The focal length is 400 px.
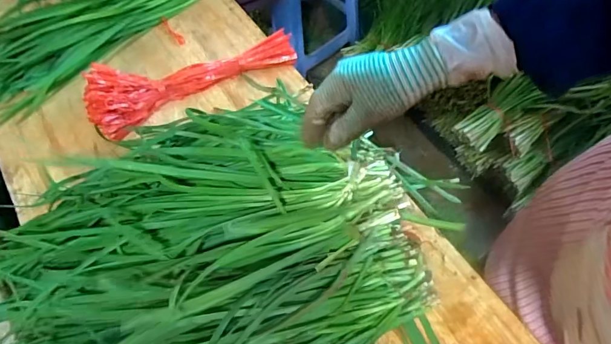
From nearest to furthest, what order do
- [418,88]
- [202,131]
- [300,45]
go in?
1. [418,88]
2. [202,131]
3. [300,45]

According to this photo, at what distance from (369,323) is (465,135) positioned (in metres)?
0.774

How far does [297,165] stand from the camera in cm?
47.8

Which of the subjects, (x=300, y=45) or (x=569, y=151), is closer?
(x=569, y=151)

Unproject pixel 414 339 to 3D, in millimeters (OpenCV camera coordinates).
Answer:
(126, 194, 466)

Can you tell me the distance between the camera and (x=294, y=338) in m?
0.416

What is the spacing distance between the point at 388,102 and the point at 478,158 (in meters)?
0.897

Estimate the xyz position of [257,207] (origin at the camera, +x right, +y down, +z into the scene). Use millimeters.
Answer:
(-53, 39, 444)

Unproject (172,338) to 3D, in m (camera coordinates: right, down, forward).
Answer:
(-0.137, 0.172, 0.415)

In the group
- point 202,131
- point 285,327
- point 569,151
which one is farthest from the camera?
point 569,151

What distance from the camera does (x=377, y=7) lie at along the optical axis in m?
1.622

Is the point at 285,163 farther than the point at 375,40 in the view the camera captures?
No

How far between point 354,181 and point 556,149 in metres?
0.908

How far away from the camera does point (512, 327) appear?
1.537 ft

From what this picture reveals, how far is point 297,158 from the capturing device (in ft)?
1.572

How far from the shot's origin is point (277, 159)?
481 millimetres

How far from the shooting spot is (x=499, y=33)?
12.80 inches

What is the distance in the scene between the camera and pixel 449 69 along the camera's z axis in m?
0.338

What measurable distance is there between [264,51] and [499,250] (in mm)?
489

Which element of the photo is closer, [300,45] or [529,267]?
[529,267]

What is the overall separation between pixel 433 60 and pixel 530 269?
0.359 meters

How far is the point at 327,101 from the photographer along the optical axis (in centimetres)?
37.4

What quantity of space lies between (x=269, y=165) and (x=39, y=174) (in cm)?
37.2
